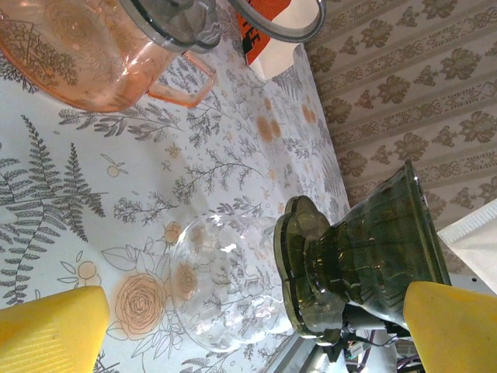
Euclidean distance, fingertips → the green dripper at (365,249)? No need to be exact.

3 inches

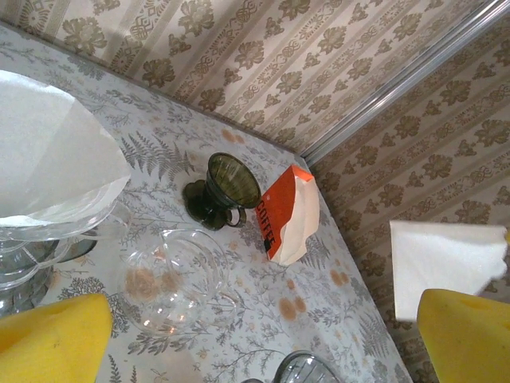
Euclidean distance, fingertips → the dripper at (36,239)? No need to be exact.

5 inches

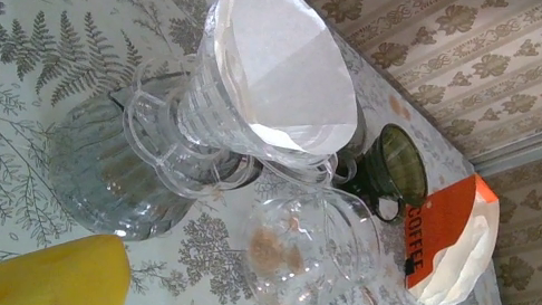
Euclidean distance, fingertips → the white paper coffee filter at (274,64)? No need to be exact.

8 inches

